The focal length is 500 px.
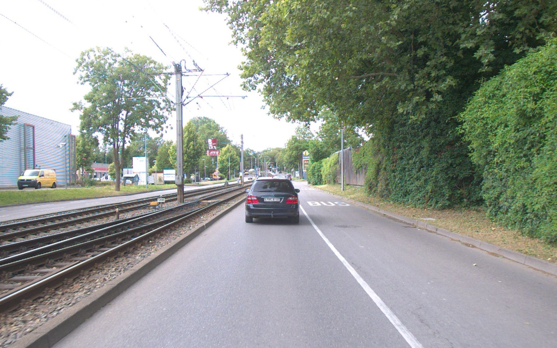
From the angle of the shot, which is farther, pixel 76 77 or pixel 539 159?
pixel 76 77

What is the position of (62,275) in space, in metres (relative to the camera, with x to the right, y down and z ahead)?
(-2.95, 1.32, 6.91)

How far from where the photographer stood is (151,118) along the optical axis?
52315mm

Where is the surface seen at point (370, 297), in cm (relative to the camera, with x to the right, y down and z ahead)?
(118, 152, 648)

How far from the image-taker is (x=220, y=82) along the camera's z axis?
97.7ft

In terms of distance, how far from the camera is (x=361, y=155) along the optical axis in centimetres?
3728

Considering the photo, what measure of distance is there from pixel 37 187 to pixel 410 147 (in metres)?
39.9

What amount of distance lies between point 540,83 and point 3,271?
1030 cm

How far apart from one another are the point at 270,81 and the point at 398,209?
7.23 m

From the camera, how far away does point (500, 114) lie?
11.9 meters

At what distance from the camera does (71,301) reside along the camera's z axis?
5994 millimetres

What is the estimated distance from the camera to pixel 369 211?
22.7 m

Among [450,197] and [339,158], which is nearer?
[450,197]

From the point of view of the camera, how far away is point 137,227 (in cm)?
1540

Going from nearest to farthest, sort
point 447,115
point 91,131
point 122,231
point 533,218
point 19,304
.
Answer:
point 19,304, point 533,218, point 122,231, point 447,115, point 91,131

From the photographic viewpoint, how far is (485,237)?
1137 cm

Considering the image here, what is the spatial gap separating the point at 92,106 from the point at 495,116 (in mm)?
49825

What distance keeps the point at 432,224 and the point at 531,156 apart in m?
4.22

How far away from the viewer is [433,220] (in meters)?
15.9

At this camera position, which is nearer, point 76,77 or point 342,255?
point 342,255

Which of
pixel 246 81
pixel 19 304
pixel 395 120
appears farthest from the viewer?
pixel 395 120

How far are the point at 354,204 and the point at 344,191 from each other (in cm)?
1249

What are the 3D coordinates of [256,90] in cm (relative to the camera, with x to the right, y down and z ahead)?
(-100, -365, 2322)
